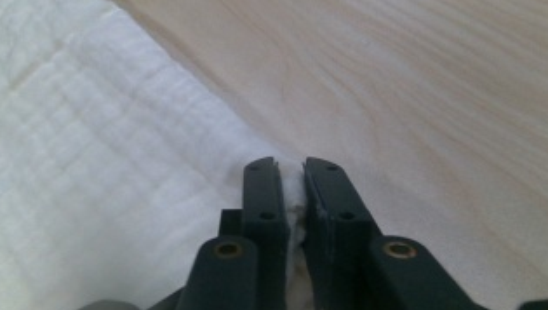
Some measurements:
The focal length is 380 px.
I'd like the distance from the camera to the surface at (373,169). Measure in inches. Just the number.
=> 4.8
Say the depth of the surface at (341,208). Measure in inches. Just the number.
=> 3.0
Distance of the surface at (298,141) from the lens, in inches? Just the number.
=> 5.1
